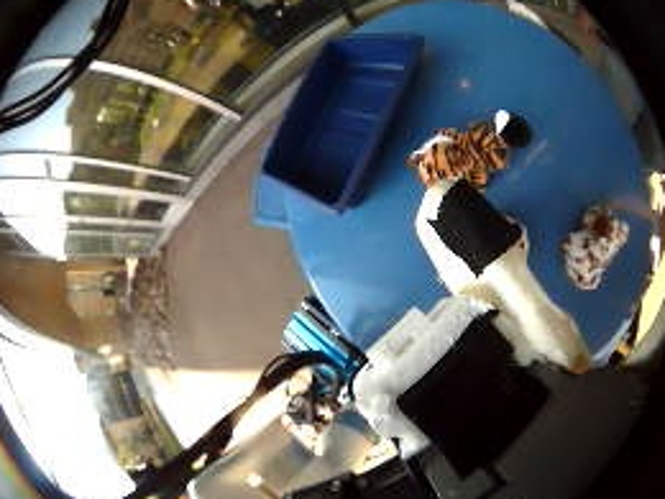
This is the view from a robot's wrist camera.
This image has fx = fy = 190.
camera range to the spot at (164, 364) (m): 3.4
the blue rectangular container located at (344, 116) depth value (m): 0.4
the spot at (216, 177) camera depth (m): 2.1
the spot at (162, 336) observed depth (m): 3.4
depth to the spot at (382, 170) (m): 0.4
the spot at (241, 88) distance from lens (m): 1.3
the spot at (356, 231) vs the spot at (172, 367) closest: spot at (356, 231)
